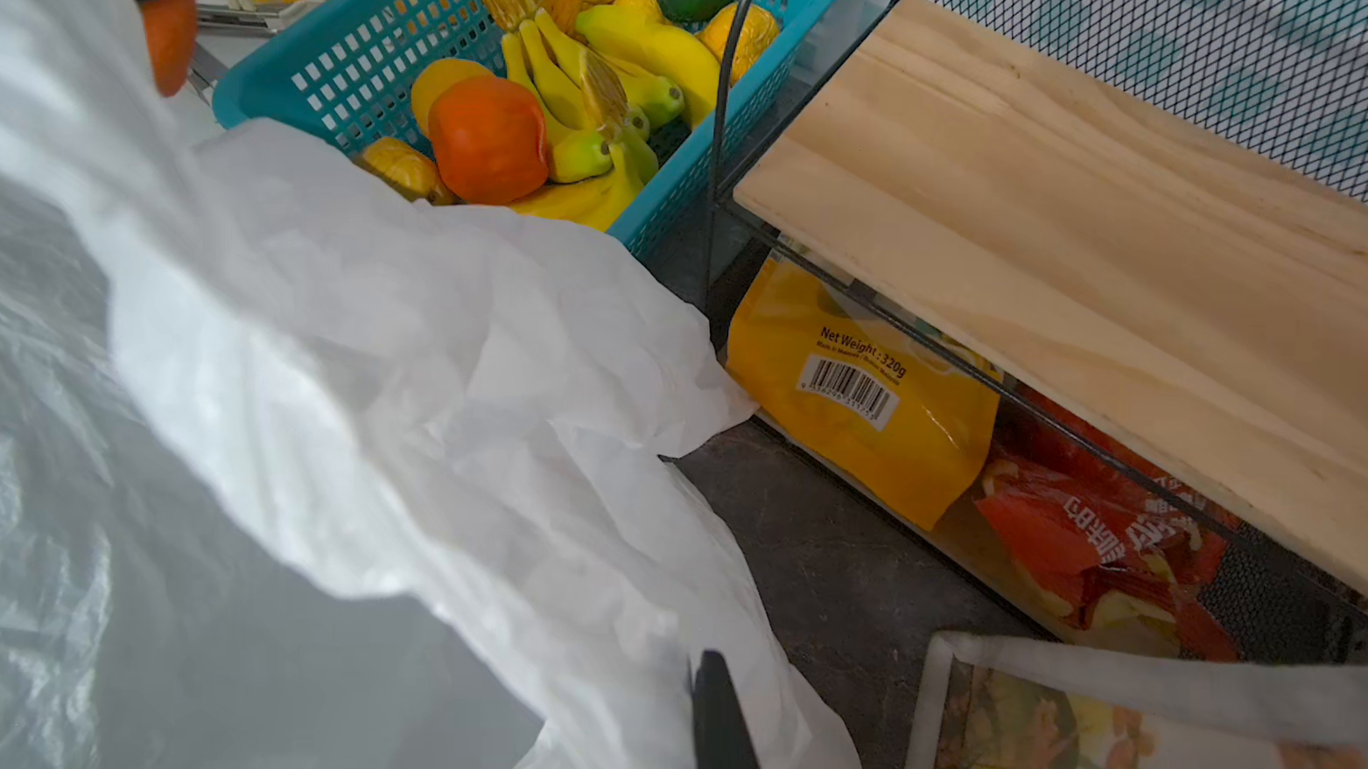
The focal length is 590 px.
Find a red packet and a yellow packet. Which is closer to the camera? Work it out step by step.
Red packet: at (1094, 540), depth ≈ 21.6 cm
Yellow packet: at (866, 404), depth ≈ 28.5 cm
Compare the depths: 21.6 < 28.5
Closer: red packet
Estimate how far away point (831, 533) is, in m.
0.341
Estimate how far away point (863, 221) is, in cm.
22.8
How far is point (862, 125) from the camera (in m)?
0.251
